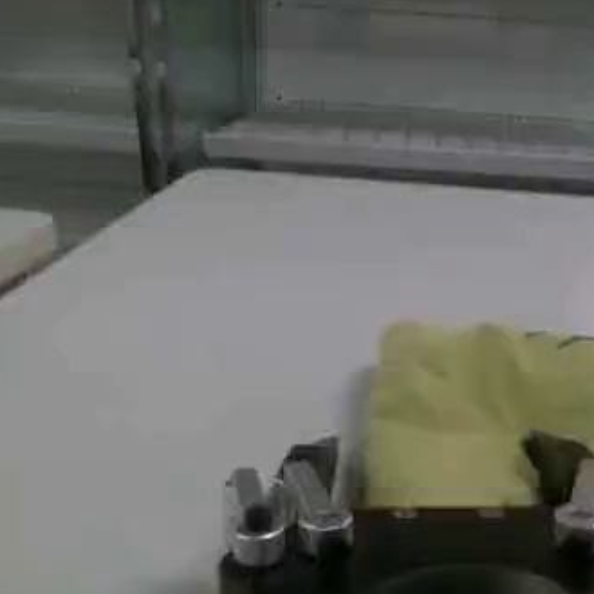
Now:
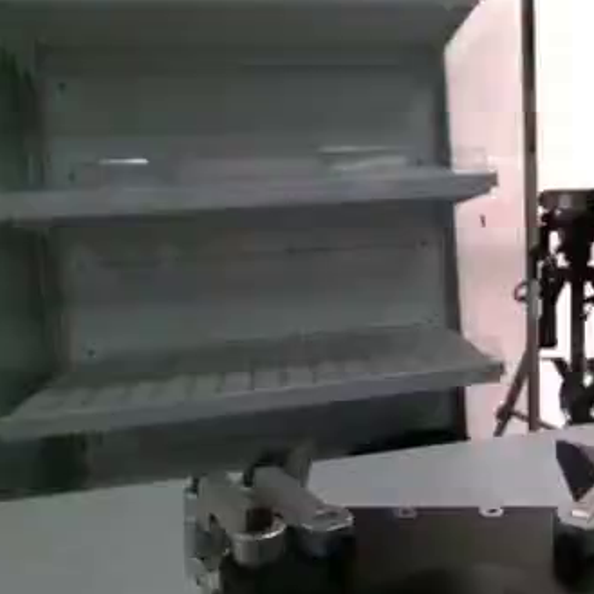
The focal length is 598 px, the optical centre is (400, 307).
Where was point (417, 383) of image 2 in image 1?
out of view
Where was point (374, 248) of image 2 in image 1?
[582, 27]
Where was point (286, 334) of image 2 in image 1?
[468, 111]
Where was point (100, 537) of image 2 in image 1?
[336, 208]
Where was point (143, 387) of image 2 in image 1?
[332, 132]
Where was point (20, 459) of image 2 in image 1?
hidden
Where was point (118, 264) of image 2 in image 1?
[315, 7]
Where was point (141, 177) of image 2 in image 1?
out of view
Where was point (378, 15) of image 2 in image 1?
out of view
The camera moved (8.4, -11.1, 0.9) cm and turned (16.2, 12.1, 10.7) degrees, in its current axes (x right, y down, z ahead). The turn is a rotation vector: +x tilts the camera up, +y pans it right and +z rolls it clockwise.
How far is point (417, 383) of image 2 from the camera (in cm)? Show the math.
Same point in image 1: out of view, so can't triangulate
Depth ≈ 113.2 cm
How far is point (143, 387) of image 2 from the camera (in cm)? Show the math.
Same point in image 1: (332, 132)
Lens distortion: small
Corrected for the turn = (332, 132) rotated by (-16.2, -12.1, -10.7) degrees = (188, 329)
Parallax in y = 329 - 387 = -58 px
Pixels from centre = 329 - 307 = 22 px
Depth = (focal length × move down - pixels from centre × move ahead) / parallax = (598 × (-11.1) - 22 × 0.9) / (-58) = (-6637.8 - 19.8) / (-58) = -6657.6 / (-58) = 114.8 cm
